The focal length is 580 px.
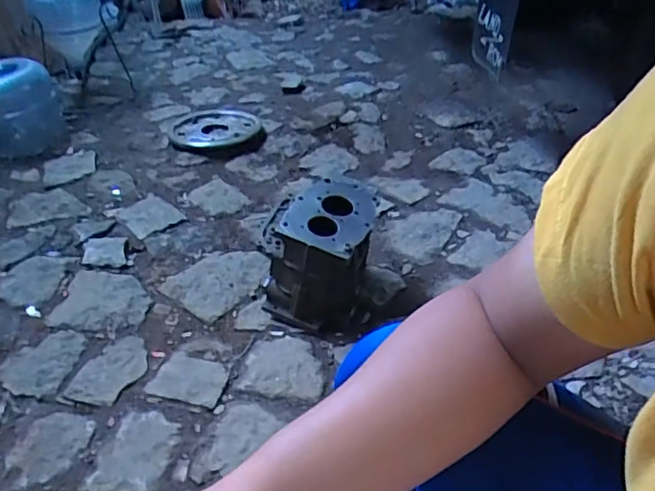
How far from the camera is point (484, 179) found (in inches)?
64.57

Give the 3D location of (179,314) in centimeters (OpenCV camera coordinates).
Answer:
(-31.3, 14.6, 122.2)

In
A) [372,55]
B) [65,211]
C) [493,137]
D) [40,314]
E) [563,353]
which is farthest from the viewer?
[372,55]

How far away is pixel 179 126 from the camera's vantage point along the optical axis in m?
1.757

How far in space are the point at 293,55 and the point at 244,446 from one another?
171.4cm

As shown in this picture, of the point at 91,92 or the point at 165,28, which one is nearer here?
the point at 91,92

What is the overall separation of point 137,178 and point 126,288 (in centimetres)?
44.1

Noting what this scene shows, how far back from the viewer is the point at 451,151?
5.813 feet

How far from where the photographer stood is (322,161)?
5.685ft

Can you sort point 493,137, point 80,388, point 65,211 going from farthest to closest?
point 493,137
point 65,211
point 80,388

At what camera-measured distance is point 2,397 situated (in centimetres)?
103.0

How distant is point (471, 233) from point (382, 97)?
0.819m

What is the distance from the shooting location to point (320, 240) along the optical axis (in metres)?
1.090

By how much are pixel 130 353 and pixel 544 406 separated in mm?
861

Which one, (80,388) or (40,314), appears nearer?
(80,388)

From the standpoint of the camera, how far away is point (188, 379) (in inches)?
42.73

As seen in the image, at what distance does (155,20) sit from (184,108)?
719 millimetres

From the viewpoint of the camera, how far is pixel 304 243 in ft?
3.526

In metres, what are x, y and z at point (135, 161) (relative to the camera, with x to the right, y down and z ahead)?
(-0.551, -0.243, 1.656)

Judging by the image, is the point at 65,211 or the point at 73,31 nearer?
the point at 65,211

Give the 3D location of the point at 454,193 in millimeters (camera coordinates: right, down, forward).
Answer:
(350, -144, 1594)

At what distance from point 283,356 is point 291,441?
771mm

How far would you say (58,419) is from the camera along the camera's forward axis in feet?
3.316
